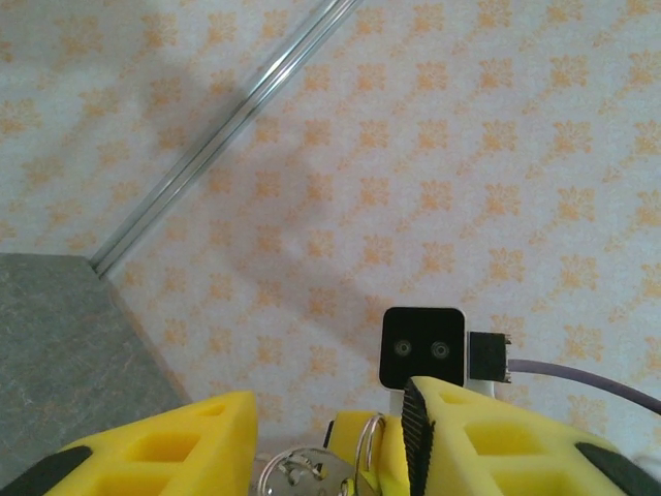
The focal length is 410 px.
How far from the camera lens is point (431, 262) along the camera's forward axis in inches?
24.13

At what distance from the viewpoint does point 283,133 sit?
69.7cm

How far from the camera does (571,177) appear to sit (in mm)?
559

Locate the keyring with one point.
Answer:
[362,445]

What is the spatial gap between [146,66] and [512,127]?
0.519 meters

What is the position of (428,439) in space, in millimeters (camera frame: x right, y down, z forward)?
(19, 35, 73)

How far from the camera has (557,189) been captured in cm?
56.4

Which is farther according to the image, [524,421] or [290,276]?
[290,276]

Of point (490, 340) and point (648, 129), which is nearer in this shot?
point (490, 340)

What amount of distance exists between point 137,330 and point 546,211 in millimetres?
723

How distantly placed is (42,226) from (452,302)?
0.640 meters

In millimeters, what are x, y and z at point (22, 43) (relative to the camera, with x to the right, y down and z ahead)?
(-320, -216, 425)

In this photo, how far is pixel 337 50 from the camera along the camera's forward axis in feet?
2.220

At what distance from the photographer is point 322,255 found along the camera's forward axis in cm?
66.5

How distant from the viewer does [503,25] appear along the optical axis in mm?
599

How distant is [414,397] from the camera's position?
0.083 metres

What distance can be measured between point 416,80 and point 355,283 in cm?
33.4
